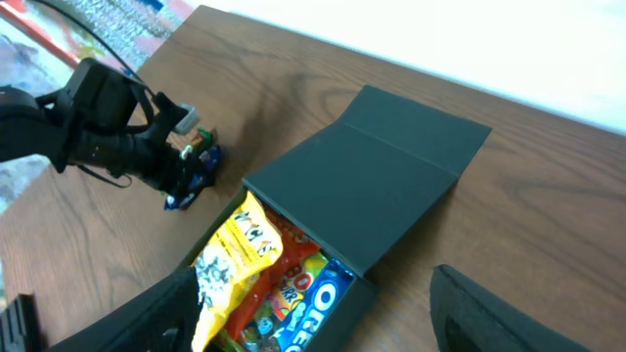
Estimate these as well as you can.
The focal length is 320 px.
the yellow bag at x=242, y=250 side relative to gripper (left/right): left
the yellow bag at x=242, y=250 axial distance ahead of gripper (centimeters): 21.8
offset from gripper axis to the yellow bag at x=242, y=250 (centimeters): left by 7.8; down by 15.6
